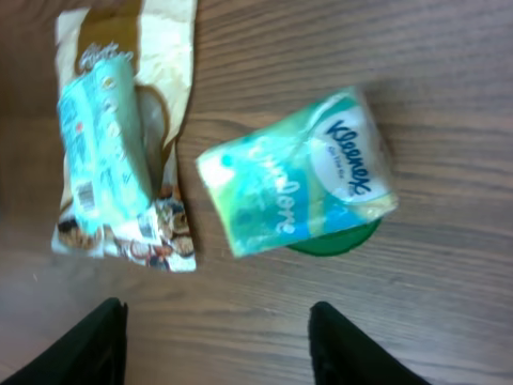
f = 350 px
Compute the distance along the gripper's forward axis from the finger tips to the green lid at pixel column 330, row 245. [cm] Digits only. 7.0
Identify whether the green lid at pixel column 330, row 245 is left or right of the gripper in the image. right
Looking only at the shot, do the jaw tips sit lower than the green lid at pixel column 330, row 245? yes
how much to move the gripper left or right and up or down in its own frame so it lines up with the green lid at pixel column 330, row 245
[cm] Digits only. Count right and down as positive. [5.0, 2.2]
